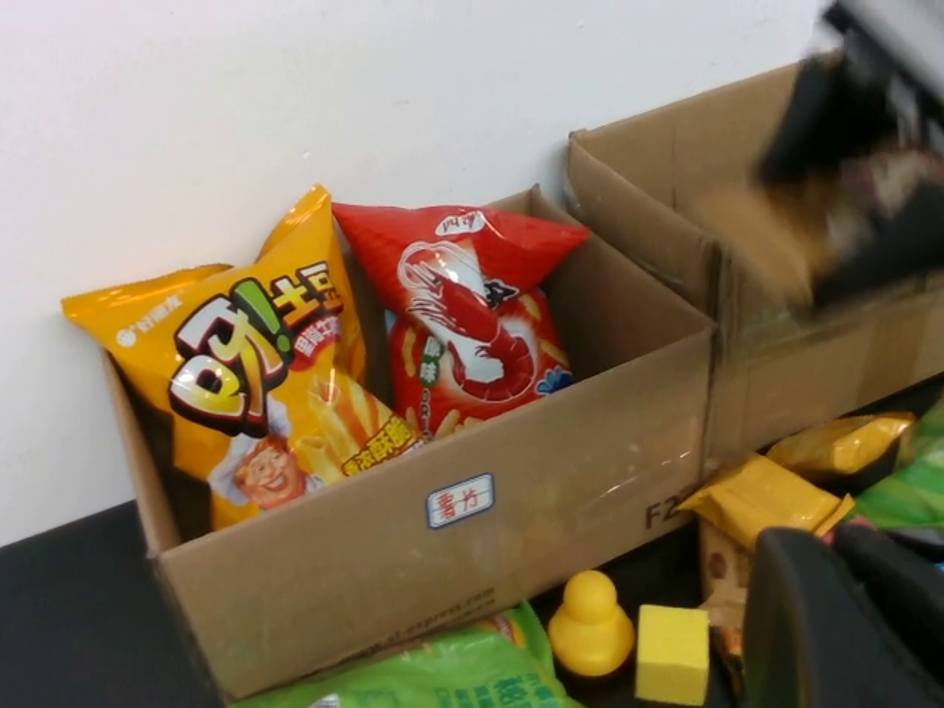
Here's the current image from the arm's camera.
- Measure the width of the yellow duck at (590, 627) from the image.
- 4.6 centimetres.
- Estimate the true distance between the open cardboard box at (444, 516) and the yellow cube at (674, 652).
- 14.4 centimetres.
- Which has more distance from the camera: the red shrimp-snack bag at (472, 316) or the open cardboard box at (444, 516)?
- The red shrimp-snack bag.
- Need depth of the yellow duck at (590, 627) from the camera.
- 50.5 centimetres.
